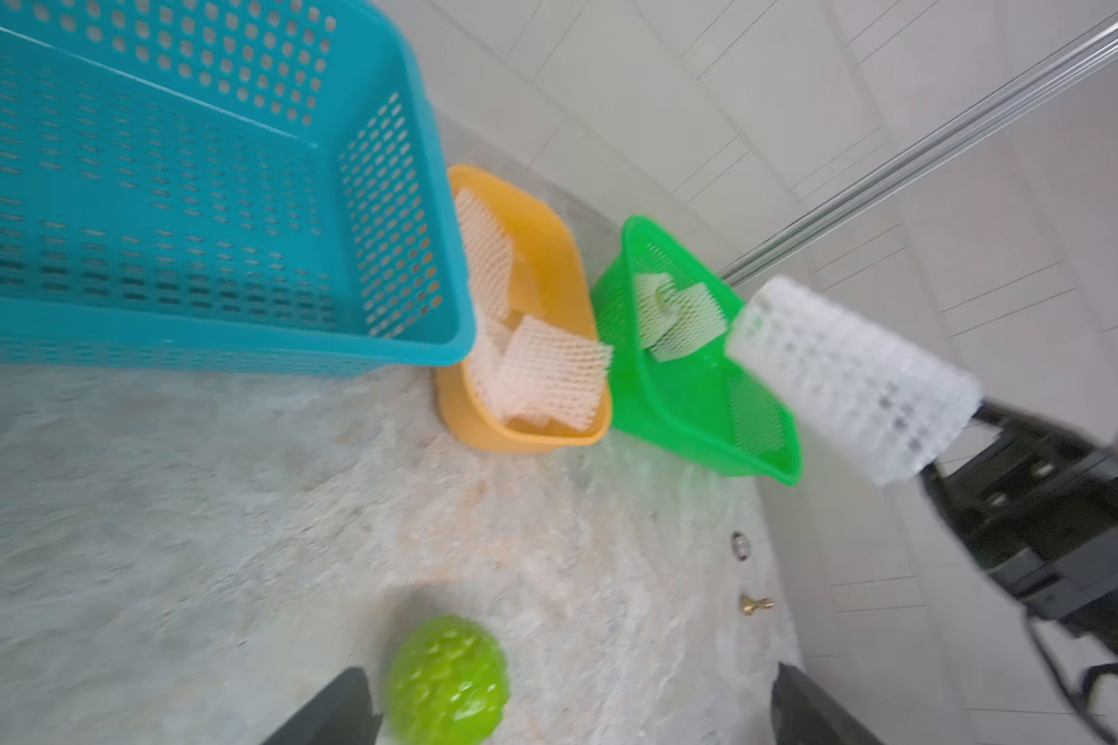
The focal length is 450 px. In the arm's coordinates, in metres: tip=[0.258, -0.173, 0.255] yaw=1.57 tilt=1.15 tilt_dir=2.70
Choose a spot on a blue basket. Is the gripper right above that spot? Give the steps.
Blue basket: pixel (200, 206)
Going straight down, the gripper lands at: (277, 687)
Error right in the picture ≈ -0.119 m
Error up in the picture ≈ 0.259 m
Picture right, in the arm's axes = (cos(yaw), sin(yaw)) = (cos(1.57), sin(1.57)) = (0.001, 1.000)
Picture up, in the arm's axes = (-sin(yaw), cos(yaw)) = (-1.000, 0.001)
Move = error right · picture right + error up · picture up = -0.119 · (0.001, 1.000) + 0.259 · (-1.000, 0.001) = (-0.259, -0.119) m
New position = tip + move = (0.258, -0.173) + (-0.259, -0.119) = (-0.001, -0.292) m
Distance to move = √((-0.259)² + (-0.119)²) = 0.285 m
Lined up (within 0.02 m)? 0.285 ≥ 0.02, so no
